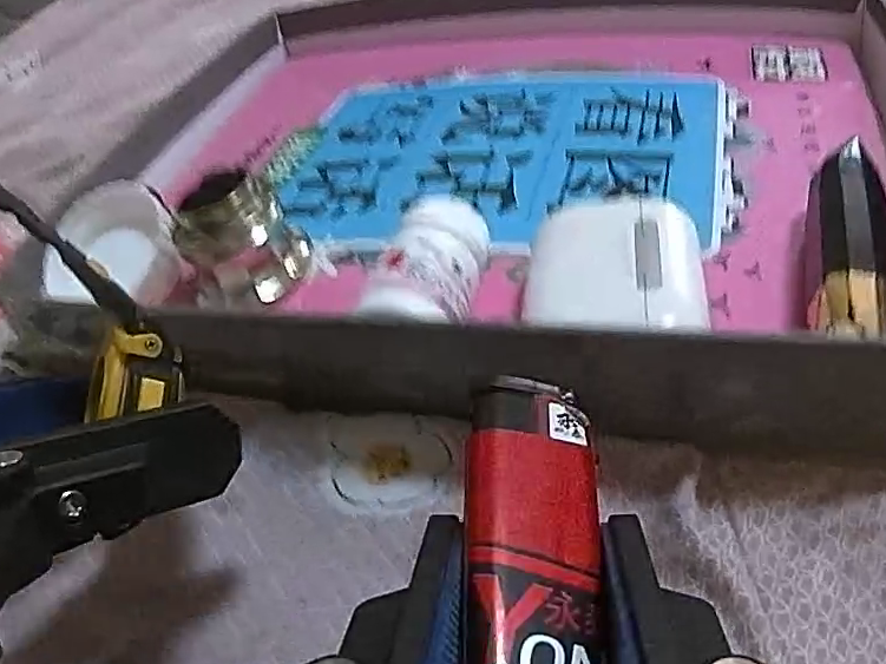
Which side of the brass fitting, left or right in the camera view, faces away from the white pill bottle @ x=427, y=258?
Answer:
left
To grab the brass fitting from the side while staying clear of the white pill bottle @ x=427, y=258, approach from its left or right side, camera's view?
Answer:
left
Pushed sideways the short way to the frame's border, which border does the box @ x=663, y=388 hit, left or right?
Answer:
right
